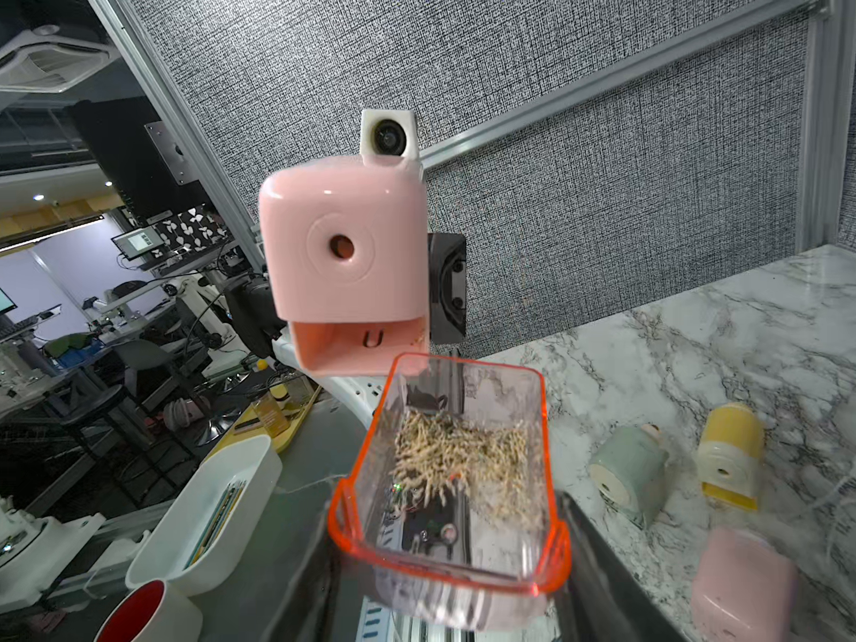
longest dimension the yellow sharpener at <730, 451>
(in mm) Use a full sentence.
From one end to the other, the yellow sharpener at <730, 451> is roughly 98 mm.

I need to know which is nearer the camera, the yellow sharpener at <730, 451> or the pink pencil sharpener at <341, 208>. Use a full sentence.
Of the pink pencil sharpener at <341, 208> and the yellow sharpener at <730, 451>, the one nearer the lens is the pink pencil sharpener.

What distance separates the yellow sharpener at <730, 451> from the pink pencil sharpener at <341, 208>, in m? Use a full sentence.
Taking depth into account, the yellow sharpener at <730, 451> and the pink pencil sharpener at <341, 208> are 0.412 m apart.

